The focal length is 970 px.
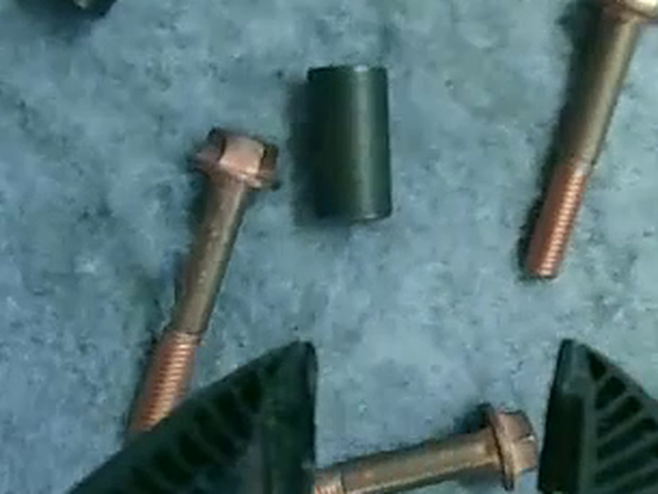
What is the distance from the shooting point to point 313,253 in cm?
22.4

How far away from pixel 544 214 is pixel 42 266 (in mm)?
114

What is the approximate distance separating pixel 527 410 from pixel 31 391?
0.375 feet

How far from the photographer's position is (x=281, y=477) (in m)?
0.12

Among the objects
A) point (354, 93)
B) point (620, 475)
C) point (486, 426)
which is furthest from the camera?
point (486, 426)

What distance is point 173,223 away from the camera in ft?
0.72

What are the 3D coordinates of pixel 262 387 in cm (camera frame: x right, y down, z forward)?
(-0.8, 1.7, 11.8)

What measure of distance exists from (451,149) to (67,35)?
0.09 meters

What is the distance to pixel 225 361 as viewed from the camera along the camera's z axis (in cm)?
22.5

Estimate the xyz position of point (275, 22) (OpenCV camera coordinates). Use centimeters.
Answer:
(-1.2, -5.1, 21.8)

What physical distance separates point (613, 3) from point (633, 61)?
0.069 ft

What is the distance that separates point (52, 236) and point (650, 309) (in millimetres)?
141

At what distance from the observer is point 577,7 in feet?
0.74

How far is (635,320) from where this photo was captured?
0.23m

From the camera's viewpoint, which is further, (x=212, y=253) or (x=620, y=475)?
(x=212, y=253)

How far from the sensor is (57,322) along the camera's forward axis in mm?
221

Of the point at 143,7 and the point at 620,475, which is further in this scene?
the point at 143,7

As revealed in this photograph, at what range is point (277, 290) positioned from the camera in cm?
22.4

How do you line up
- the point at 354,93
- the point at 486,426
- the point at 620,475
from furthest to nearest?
the point at 486,426
the point at 354,93
the point at 620,475

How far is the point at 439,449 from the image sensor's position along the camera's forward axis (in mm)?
226

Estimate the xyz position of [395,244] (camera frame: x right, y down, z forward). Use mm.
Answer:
(16, 0, 226)

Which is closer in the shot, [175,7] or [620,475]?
[620,475]

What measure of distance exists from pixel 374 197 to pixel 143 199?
0.05 metres
